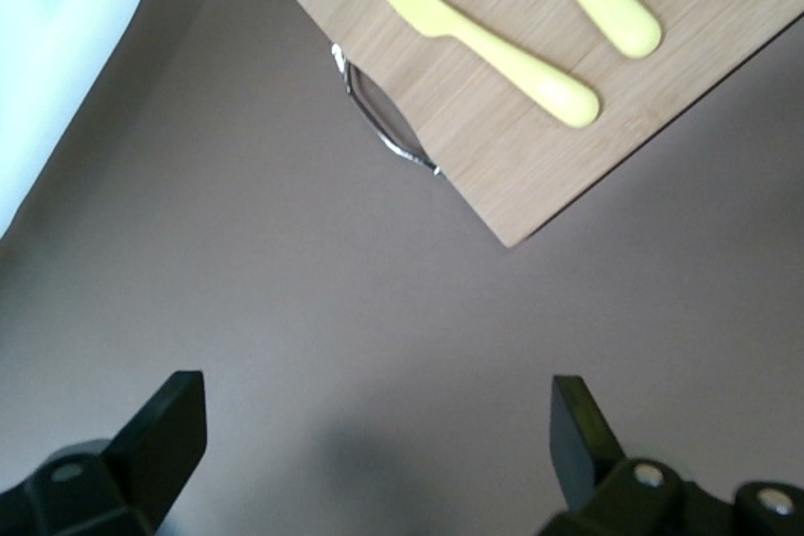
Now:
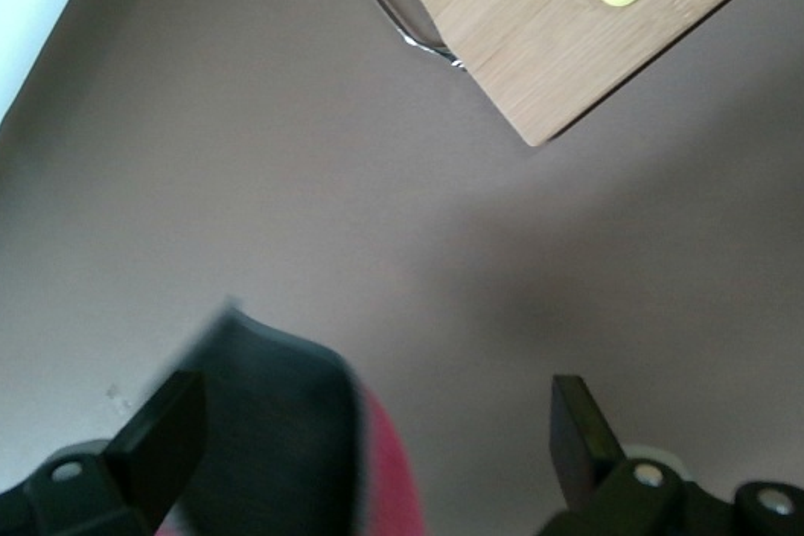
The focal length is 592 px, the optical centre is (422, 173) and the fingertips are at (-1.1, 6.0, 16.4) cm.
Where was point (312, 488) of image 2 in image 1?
out of view
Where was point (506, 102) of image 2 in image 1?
[483, 207]
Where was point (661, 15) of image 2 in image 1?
[616, 135]
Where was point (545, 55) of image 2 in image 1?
[516, 166]
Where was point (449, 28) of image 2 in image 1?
[430, 140]
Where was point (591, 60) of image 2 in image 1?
[557, 171]
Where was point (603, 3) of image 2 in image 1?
[564, 124]
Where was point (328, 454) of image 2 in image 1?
out of view
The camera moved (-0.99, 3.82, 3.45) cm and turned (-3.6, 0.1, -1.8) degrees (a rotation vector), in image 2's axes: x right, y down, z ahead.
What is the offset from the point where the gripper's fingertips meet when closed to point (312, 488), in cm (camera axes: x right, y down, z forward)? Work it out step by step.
In image 1: out of view, so can't triangulate
Depth ≈ 17.1 cm
Right of the camera = (x − centre x) × depth ÷ focal length = (312 − 422) × 17.1 ÷ 592 = -3.2 cm
Down from the camera = (y − centre y) × depth ÷ focal length = (488 − 173) × 17.1 ÷ 592 = 9.1 cm
From the fingertips = (right, down, depth) − fingertips = (-3.2, 9.1, 17.1) − (-1.1, 6.0, 16.4) = (-2.1, 3.1, 0.7) cm
Between the fingers? no
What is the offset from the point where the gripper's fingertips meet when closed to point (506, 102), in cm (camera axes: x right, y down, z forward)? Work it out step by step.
In image 1: (483, 207)
Lens distortion: small
Corrected for the turn = (483, 207) rotated by (3.6, -0.1, 1.8) degrees = (481, 172)
Parallax in y = 172 − 102 = 70 px
Pixels from centre = 172 − 173 = -1 px
Depth = (focal length × move down − pixels from centre × move ahead) ÷ parallax = (592 × 3.82 − (-1) × 3.45) ÷ 70 = (2261.44 − (-3.45)) ÷ 70 = 2264.89 ÷ 70 = 32.4 cm
Right of the camera = (x − centre x) × depth ÷ focal length = (506 − 422) × 32.4 ÷ 592 = 4.6 cm
Down from the camera = (y − centre y) × depth ÷ focal length = (102 − 173) × 32.4 ÷ 592 = -3.9 cm
From the fingertips = (right, down, depth) − fingertips = (4.6, -3.9, 32.4) − (-1.1, 6.0, 16.4) = (5.7, -9.9, 16.0) cm
Between the fingers? no
